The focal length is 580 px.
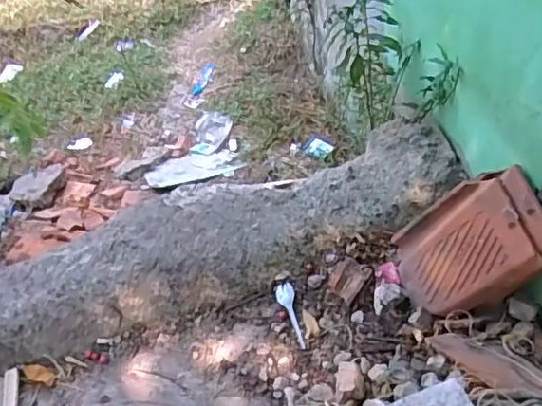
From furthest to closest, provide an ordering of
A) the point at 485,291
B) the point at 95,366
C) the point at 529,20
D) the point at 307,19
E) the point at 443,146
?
the point at 307,19
the point at 443,146
the point at 95,366
the point at 485,291
the point at 529,20

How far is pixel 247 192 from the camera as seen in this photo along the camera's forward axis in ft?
4.530

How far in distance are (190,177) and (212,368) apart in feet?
3.703

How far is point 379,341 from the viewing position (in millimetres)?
1083

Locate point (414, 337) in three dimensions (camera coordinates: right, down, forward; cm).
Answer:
(26.8, 25.1, 106.7)

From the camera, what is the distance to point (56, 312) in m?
1.190

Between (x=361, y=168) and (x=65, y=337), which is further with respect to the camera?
(x=361, y=168)

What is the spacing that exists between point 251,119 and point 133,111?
0.667 m

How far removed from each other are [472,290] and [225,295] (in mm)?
499

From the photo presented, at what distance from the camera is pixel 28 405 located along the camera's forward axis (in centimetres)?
110.9

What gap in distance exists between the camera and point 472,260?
105.1cm

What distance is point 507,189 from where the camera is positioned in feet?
3.286

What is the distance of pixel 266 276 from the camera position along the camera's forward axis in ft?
4.067

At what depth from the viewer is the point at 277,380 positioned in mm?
1074

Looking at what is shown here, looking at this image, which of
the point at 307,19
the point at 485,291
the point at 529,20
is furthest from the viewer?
the point at 307,19

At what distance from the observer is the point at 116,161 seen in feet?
7.722

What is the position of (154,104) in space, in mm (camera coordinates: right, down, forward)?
(-544, -460, 2743)

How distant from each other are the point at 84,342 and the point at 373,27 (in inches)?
39.40

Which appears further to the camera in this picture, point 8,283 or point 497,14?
point 8,283

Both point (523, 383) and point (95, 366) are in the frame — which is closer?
point (523, 383)

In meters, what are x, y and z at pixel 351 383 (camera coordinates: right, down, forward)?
(0.141, 0.316, 1.005)

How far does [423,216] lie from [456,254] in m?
0.119

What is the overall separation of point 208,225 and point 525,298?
0.674 metres
